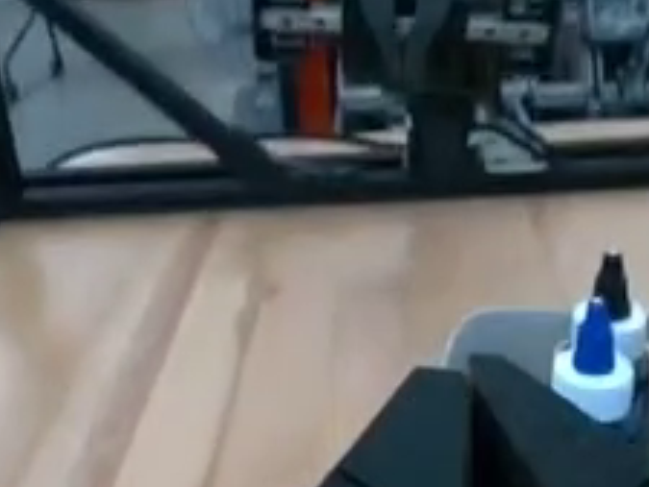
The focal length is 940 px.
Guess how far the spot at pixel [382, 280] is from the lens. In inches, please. 24 in from the camera.
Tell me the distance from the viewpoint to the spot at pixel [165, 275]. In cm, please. It's roughly 65 cm from the lens.
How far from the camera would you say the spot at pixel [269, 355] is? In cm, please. About 53 cm.
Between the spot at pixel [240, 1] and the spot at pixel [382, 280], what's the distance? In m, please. About 2.19 m.
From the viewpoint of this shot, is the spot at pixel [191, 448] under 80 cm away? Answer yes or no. yes
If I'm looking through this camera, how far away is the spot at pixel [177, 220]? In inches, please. Looks like 29 in.
